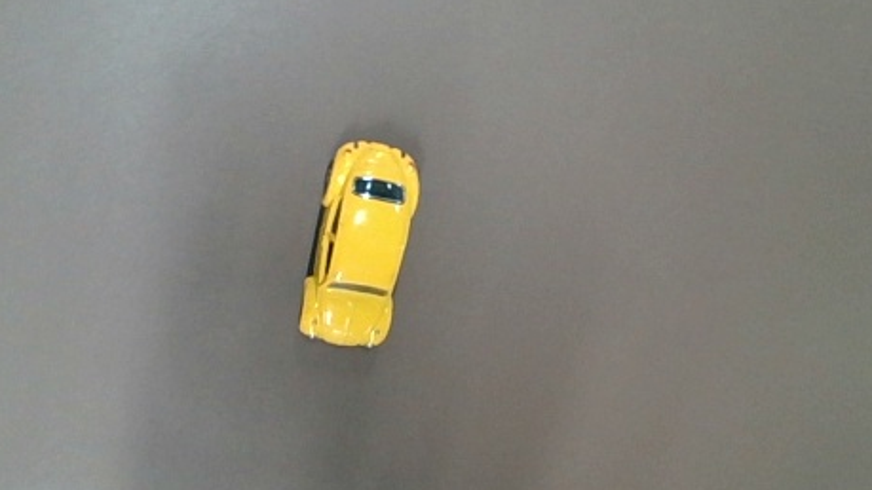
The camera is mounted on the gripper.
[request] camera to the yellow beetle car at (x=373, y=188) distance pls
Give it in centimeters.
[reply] 36.3 centimeters.
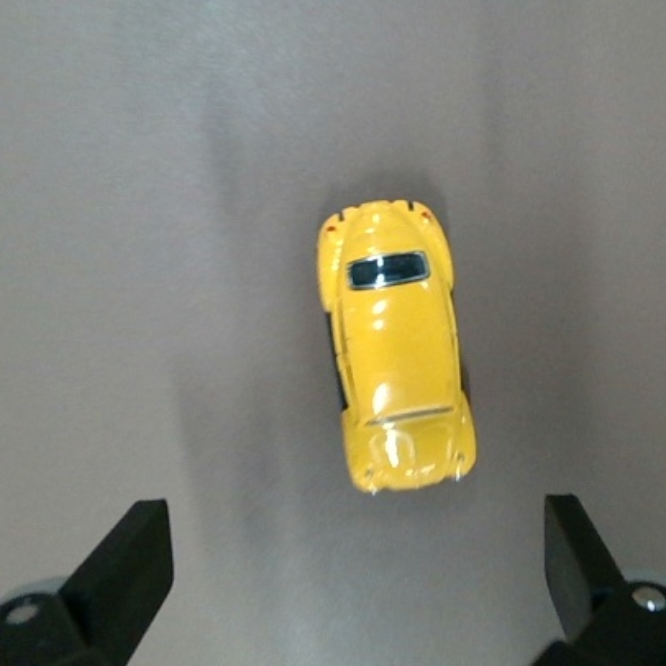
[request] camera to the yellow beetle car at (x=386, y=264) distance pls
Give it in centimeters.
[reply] 20.4 centimeters.
